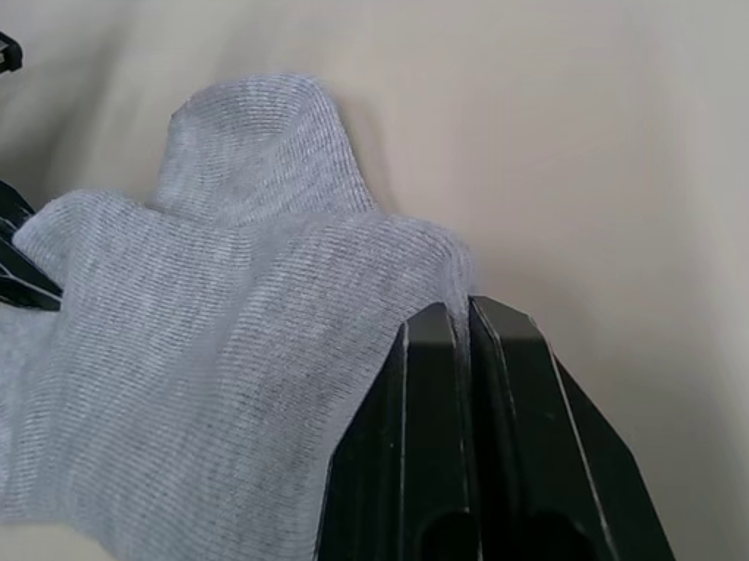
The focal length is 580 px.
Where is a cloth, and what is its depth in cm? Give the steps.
Position in the image: (166, 415)
Opposite edges: (94, 536), (336, 112)
Span in the image = √((336 − 94)² + (536 − 112)²) = 488 px
True span ≈ 11.3 cm
Depth = focal length × true span ÷ span in the image = 580 × 11.3 ÷ 488 = 13.4 cm
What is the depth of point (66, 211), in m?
0.163
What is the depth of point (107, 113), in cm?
23.8
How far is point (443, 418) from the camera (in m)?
0.064
